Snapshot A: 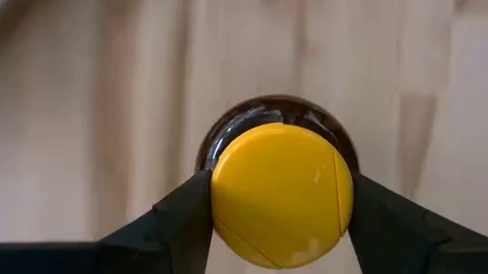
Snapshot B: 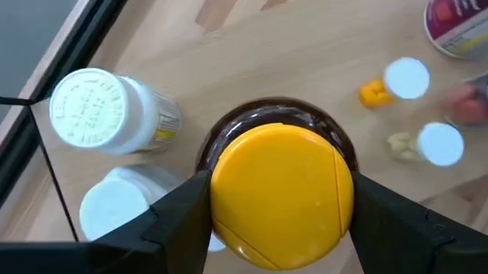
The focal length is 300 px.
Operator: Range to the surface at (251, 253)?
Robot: 89 mm
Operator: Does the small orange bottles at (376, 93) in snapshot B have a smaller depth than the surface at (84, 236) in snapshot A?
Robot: yes
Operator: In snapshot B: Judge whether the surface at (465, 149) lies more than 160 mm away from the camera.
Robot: yes
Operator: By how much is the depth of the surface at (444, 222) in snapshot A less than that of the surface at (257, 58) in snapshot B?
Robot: 176 mm
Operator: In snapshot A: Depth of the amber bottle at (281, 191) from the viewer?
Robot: 86 mm
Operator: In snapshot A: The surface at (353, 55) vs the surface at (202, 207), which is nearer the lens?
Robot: the surface at (202, 207)
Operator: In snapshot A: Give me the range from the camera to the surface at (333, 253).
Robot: 249 mm
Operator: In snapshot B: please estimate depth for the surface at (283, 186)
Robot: 86 mm
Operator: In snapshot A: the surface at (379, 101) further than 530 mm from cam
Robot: no
